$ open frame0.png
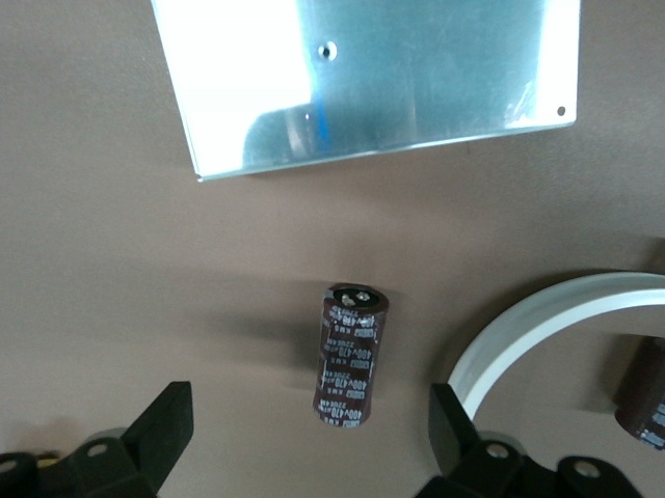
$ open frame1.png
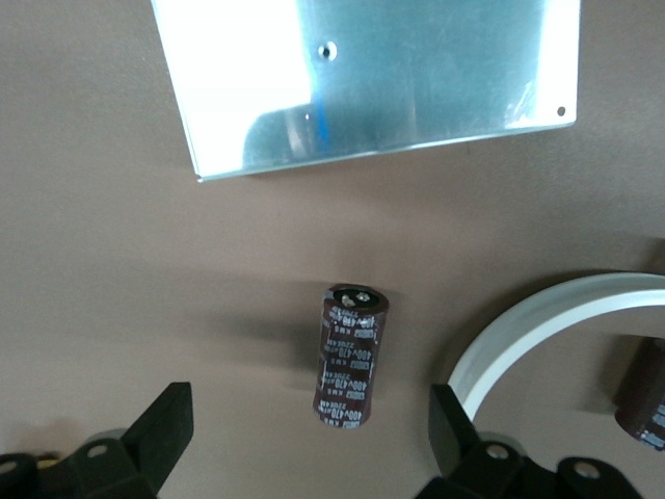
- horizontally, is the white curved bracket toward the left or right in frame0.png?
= right
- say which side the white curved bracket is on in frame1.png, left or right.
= right
